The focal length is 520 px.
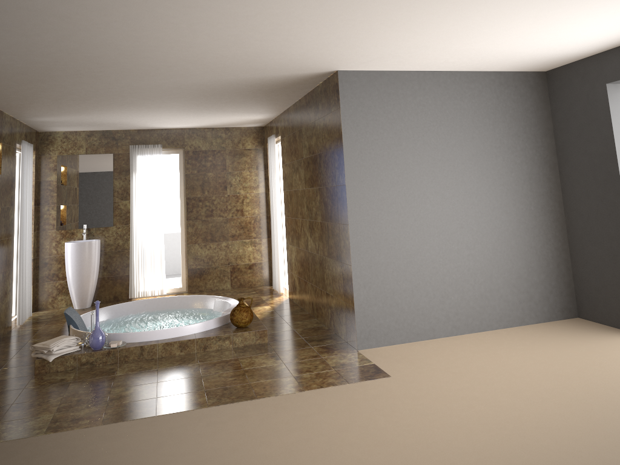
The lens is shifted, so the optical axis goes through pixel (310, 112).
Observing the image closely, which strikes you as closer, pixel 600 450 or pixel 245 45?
pixel 600 450

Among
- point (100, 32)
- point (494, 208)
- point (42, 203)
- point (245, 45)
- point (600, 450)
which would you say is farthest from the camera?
point (42, 203)

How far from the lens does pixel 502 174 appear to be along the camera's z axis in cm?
521

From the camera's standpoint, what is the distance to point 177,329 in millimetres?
4895

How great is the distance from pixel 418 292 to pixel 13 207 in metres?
4.83

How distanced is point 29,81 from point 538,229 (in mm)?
5012

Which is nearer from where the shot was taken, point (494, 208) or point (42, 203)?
point (494, 208)

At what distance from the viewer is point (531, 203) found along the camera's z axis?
17.2ft

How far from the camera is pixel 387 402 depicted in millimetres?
3397

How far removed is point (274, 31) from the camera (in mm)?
3656

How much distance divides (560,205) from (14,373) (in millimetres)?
5320

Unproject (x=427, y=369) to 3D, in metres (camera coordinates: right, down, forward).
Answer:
(0.90, 1.95, 3.98)

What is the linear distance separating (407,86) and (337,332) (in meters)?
2.48

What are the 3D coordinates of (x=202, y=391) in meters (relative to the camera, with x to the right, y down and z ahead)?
(-0.78, 2.03, 3.79)

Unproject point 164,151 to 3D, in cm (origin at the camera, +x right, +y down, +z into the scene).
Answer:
(-227, 62, 818)

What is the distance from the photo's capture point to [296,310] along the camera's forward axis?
6.24 m

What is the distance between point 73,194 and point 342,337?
4732 millimetres

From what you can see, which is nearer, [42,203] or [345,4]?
[345,4]

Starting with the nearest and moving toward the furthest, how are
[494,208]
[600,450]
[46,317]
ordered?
[600,450], [494,208], [46,317]

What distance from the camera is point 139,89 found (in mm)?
5229

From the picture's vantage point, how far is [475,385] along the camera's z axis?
3.60 m

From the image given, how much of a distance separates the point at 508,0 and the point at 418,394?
266cm

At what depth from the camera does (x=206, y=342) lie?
4808 millimetres
